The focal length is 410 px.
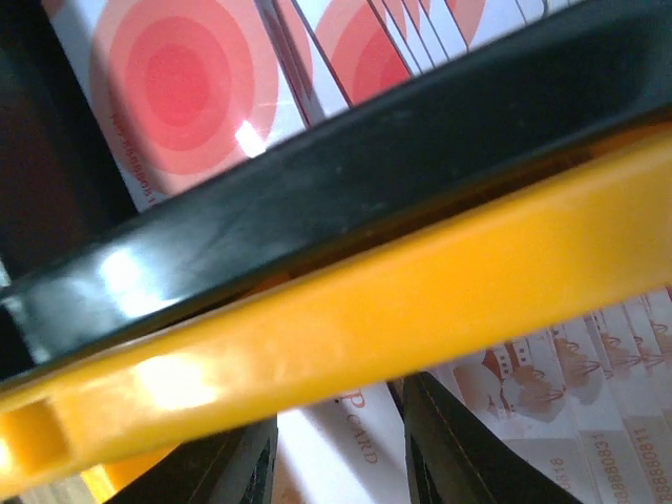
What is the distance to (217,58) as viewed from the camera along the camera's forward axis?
0.307 ft

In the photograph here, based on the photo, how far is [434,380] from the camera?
85 mm

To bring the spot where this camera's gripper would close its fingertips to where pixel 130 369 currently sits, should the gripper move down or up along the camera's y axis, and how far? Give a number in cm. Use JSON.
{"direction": "up", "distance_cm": 2.3}

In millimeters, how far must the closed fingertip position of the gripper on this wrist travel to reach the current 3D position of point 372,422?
15

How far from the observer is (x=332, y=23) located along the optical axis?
9.1 cm

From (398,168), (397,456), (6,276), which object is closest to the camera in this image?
(398,168)

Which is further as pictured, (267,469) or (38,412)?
(267,469)

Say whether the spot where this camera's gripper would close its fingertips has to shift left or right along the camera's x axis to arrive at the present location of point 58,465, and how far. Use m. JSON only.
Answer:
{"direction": "left", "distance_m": 0.028}

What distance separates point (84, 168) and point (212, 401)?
0.095 meters

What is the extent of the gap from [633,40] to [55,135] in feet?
0.385

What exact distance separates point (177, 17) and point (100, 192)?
4.8cm

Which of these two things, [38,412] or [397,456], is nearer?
[38,412]

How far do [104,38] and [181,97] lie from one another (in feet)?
0.086

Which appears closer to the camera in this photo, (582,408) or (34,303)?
(34,303)

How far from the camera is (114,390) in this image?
0.121 ft

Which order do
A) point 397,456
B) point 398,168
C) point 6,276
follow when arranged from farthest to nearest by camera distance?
point 397,456, point 6,276, point 398,168

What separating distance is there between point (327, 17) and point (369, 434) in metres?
0.100

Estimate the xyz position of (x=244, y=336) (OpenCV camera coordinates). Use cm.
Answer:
(-0.8, 0.7, 3.4)

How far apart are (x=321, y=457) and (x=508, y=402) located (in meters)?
0.050

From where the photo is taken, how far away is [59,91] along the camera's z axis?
105 mm

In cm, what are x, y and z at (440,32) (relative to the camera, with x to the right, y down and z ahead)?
(2.2, -4.8, 8.8)

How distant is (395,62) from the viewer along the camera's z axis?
0.090m

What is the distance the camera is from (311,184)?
0.033 meters

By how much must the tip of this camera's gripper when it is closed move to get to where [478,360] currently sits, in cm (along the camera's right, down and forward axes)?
(3.3, -0.8, 0.1)

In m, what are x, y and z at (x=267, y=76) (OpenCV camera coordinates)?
(-0.016, -0.039, 0.091)

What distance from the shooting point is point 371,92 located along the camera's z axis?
0.092 meters

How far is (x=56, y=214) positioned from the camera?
0.094m
